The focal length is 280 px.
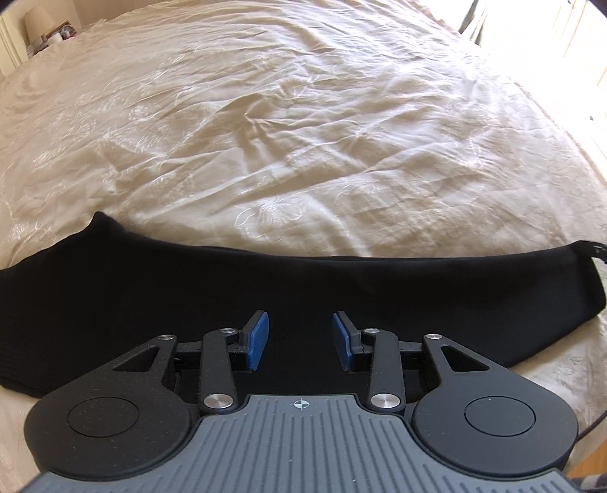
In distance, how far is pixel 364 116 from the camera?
1.101 ft

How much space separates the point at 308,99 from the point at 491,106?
339 mm

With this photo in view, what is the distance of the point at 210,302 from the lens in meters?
0.23

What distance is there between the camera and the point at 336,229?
10.36 inches

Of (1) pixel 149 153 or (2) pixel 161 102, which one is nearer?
(1) pixel 149 153

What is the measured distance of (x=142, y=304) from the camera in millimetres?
219

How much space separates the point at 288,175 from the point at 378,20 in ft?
2.13

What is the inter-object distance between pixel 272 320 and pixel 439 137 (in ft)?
1.01

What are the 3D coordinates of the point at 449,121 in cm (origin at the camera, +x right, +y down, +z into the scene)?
(21.5, -19.2, 33.8)

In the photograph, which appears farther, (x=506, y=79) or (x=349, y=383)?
(x=506, y=79)

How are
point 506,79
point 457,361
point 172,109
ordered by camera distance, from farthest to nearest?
1. point 506,79
2. point 172,109
3. point 457,361

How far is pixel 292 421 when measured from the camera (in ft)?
0.18

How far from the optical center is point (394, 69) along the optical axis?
1.294 feet

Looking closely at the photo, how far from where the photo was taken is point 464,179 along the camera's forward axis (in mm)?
287

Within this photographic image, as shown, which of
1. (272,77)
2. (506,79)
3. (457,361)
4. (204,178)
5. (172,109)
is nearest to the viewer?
(457,361)

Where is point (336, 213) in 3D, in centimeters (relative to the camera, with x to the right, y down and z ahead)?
(3.4, -3.9, 27.1)

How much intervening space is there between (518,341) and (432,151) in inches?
9.26

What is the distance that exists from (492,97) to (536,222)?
0.30 metres

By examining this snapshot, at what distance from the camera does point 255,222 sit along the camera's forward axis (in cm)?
26.4

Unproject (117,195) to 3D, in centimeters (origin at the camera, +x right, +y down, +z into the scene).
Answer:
(-22.2, -7.0, 28.6)

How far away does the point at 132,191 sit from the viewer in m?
0.29

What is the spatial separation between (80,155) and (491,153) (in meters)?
0.60

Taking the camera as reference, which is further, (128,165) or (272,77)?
(272,77)
